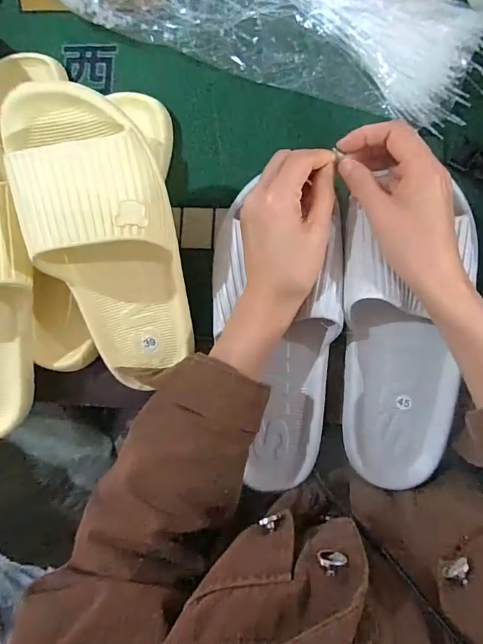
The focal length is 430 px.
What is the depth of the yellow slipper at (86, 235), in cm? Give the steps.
Opposite edges: (84, 86), (116, 378)
Actual size across the view ≈ 22.1 cm
Size in pixels = √((116 - 84)² + (378 - 86)²) = 294 px
Depth = focal length · actual size / size in pixels = 430 · 22.1 / 294 = 32.3 cm
